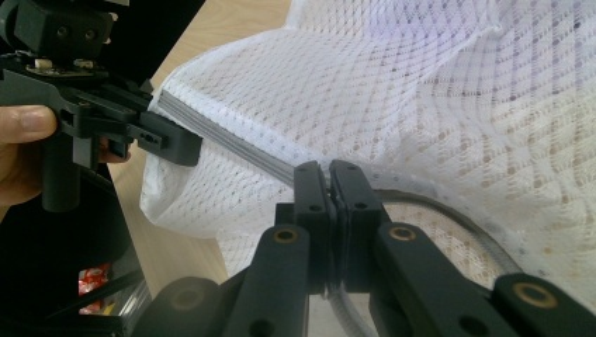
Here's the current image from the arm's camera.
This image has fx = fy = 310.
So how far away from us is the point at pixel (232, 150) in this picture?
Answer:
14.2 cm
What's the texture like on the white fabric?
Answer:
It has an open mesh weave with lots of small holes.
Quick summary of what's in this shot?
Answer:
A black gripper is at the grey zipper of a white mesh bag, while a hand holds a second black gripper at the other end of the zipper.
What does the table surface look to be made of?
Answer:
Light wood or wood-look laminate
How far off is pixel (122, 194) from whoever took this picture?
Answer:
34.2 cm
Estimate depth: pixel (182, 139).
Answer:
14.7 cm
